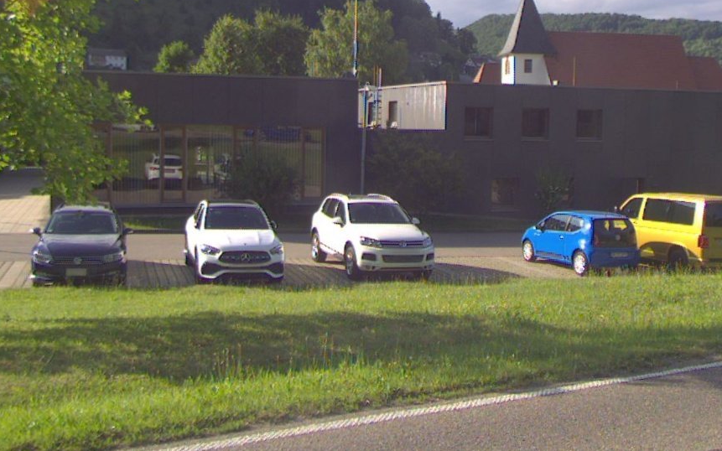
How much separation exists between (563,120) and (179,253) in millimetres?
18900

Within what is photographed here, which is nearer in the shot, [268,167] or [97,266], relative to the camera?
[97,266]

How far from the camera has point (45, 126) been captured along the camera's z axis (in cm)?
843

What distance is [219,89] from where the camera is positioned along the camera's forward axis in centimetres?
2955

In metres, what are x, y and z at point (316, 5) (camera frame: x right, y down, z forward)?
(-3.97, -18.83, 72.36)

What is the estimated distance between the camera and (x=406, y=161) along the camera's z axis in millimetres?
29244

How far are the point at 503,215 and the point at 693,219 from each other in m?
12.2

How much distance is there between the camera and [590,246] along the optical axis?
2018 cm

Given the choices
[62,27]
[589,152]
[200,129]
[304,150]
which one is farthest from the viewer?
[200,129]

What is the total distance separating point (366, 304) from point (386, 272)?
28.1 feet

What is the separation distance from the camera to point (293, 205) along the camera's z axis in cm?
3100

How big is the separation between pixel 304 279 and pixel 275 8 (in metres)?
64.3

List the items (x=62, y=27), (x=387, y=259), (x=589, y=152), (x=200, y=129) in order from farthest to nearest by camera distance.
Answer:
(x=200, y=129)
(x=589, y=152)
(x=387, y=259)
(x=62, y=27)

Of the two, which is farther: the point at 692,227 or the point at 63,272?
the point at 692,227

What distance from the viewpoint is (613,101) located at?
34.4 meters

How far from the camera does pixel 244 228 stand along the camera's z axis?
57.6ft

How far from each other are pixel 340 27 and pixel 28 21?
64.1 m

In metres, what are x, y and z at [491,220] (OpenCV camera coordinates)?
(4.87, -0.18, 30.65)

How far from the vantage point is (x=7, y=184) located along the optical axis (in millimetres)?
39680

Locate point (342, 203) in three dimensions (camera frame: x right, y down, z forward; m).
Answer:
(-0.43, -0.51, 19.58)

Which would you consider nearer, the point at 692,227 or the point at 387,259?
the point at 387,259

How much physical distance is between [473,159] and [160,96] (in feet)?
40.6

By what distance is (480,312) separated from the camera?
999 cm
